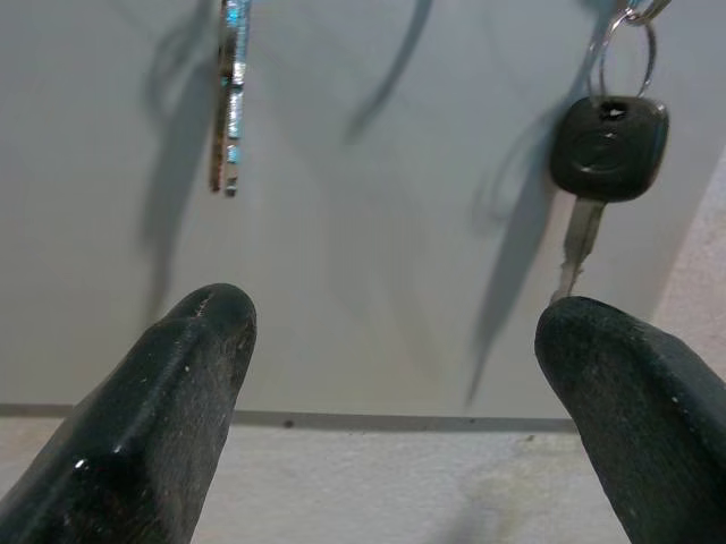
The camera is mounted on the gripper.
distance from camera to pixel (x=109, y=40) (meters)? 0.134 m
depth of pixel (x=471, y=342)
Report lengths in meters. 0.194 m
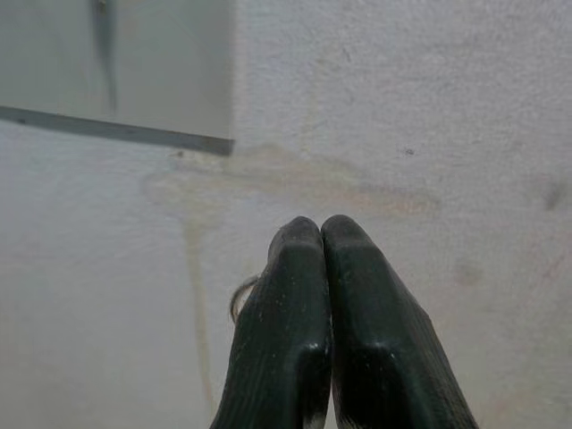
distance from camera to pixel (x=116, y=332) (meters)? 0.312 m
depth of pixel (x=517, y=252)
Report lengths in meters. 0.209 m
